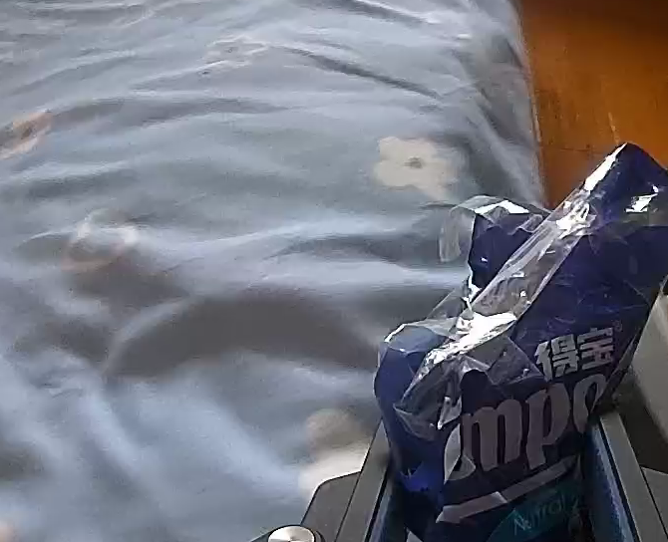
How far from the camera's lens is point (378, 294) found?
0.25 meters

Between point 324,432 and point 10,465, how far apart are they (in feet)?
0.42

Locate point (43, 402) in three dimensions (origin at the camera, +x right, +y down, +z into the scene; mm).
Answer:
(-118, 50, 225)

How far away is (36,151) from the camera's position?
34.8cm

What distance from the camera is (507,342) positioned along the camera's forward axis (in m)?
0.09

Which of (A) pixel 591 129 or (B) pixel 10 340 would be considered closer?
(B) pixel 10 340

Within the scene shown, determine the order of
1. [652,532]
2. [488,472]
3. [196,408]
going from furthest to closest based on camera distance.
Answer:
[196,408], [488,472], [652,532]

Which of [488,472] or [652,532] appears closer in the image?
[652,532]

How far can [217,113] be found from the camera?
325 millimetres

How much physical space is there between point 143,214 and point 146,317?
5.9 cm

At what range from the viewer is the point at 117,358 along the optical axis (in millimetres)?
232

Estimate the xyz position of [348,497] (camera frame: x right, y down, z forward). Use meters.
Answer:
(0.001, 0.035, 0.091)

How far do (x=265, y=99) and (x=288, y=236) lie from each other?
0.10m

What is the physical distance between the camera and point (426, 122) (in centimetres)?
32.1

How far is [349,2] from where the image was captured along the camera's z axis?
0.41m

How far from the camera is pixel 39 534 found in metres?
0.19

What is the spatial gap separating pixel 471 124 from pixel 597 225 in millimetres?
251
